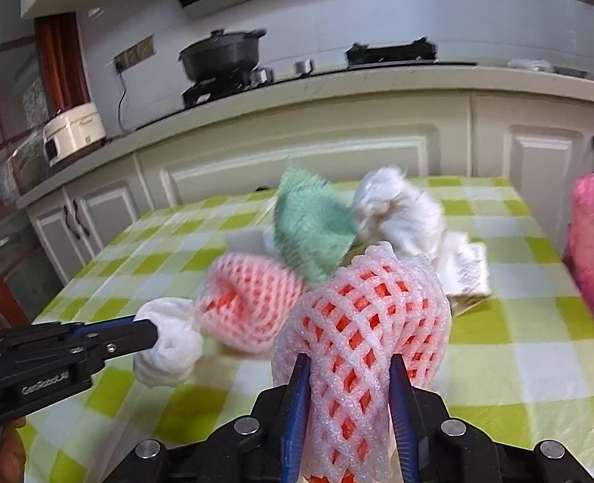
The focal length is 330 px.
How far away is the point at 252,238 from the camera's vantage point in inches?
13.38

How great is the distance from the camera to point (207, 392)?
9.85 inches

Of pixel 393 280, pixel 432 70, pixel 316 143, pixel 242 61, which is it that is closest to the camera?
pixel 393 280

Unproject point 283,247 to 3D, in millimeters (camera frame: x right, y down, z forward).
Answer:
(-12, 5, 292)

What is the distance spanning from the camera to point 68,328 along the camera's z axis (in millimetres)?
187

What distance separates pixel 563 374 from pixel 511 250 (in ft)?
0.586

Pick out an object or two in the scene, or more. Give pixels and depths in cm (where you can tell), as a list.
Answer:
- black pot [221,58]: 77.8 cm
- pink foam fruit net [365,327]

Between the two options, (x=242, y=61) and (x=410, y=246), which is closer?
(x=410, y=246)

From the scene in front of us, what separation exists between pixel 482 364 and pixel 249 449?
208 millimetres

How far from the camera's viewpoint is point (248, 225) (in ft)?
1.733

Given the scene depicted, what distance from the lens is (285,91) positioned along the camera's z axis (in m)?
0.550

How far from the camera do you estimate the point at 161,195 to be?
2.562 feet

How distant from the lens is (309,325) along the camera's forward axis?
0.365 feet

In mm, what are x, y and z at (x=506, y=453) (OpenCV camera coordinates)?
(50, 51, 55)

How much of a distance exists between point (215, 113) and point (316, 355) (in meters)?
0.608

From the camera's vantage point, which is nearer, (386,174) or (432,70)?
(386,174)

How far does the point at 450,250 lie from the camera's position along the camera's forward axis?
0.254m

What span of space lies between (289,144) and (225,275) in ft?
1.380
